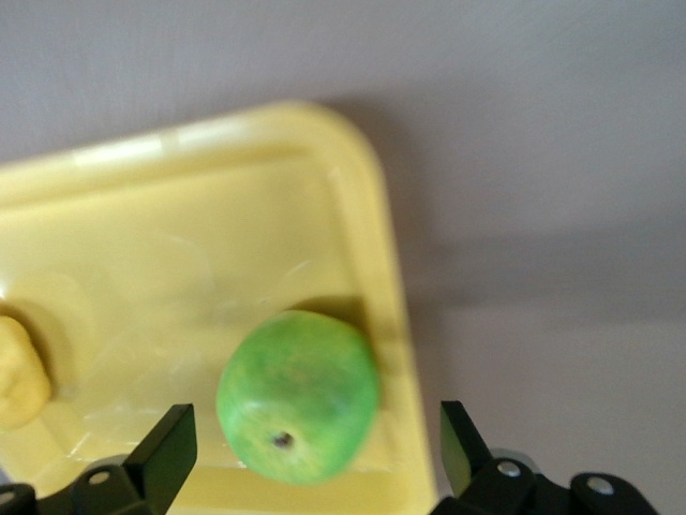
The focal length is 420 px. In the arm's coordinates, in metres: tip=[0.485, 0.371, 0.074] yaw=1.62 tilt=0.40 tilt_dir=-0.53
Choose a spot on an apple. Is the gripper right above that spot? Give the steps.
Apple: pixel (298, 398)
Spot straight below the gripper: (333, 368)
Gap right in the image ≈ -0.011 m
Gap up in the image ≈ -0.004 m
Image right, in the arm's axes = (cos(yaw), sin(yaw)) = (cos(1.62), sin(1.62)) = (-0.049, 0.999)
Image up, in the arm's axes = (-sin(yaw), cos(yaw)) = (-0.999, -0.049)
Move = gap right × image right + gap up × image up = -0.011 × (-0.049, 0.999) + (-0.004) × (-0.999, -0.049) = (0.005, -0.011) m
Goal = tip + move = (0.485, 0.371) + (0.005, -0.011) = (0.490, 0.360) m
Distance to move = √(0.005² + (-0.011)²) = 0.012 m
Lined up (within 0.02 m)? 0.012 < 0.02, so yes
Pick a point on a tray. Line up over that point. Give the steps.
Tray: pixel (161, 247)
Spot straight below the gripper: (333, 368)
Gap right in the image ≈ -0.108 m
Gap up in the image ≈ 0.031 m
Image right, in the arm's axes = (cos(yaw), sin(yaw)) = (cos(1.62), sin(1.62)) = (-0.049, 0.999)
Image up, in the arm's axes = (-sin(yaw), cos(yaw)) = (-0.999, -0.049)
Move = gap right × image right + gap up × image up = -0.108 × (-0.049, 0.999) + 0.031 × (-0.999, -0.049) = (-0.026, -0.109) m
Goal = tip + move = (0.485, 0.371) + (-0.026, -0.109) = (0.459, 0.262) m
Distance to move = √((-0.026)² + (-0.109)²) = 0.112 m
Lined up before moving (within 0.02 m)? 0.112 ≥ 0.02, so no
